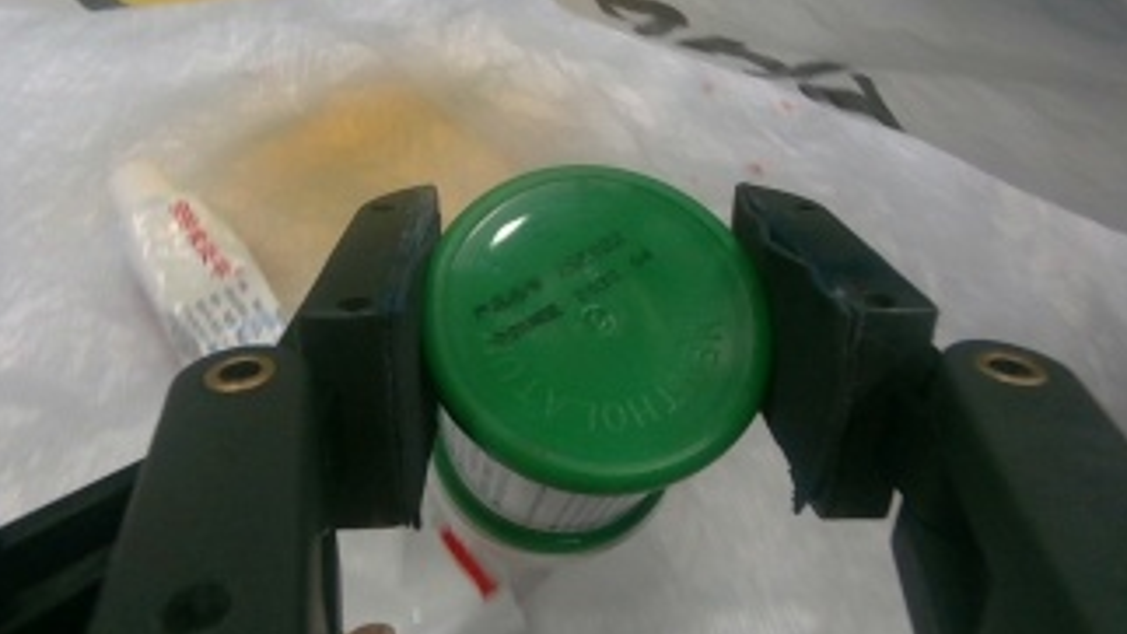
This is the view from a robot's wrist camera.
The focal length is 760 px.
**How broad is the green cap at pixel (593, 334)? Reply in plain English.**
1.5 in

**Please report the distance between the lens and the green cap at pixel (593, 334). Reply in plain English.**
Looks like 3.2 in.

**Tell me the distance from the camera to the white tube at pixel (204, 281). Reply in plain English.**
6.2 in from the camera.

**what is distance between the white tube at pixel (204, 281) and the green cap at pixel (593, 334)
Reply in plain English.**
Around 4.2 in.

